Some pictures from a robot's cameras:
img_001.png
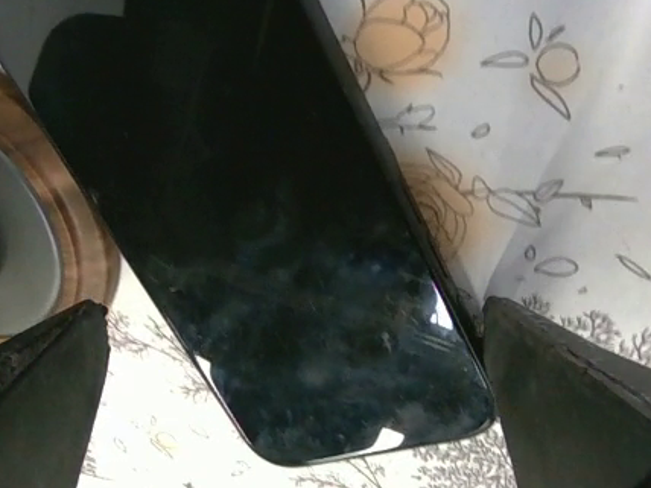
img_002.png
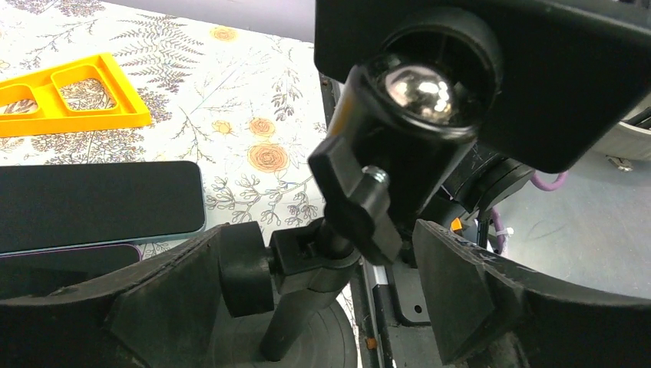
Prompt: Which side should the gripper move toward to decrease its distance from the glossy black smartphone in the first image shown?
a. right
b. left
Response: b

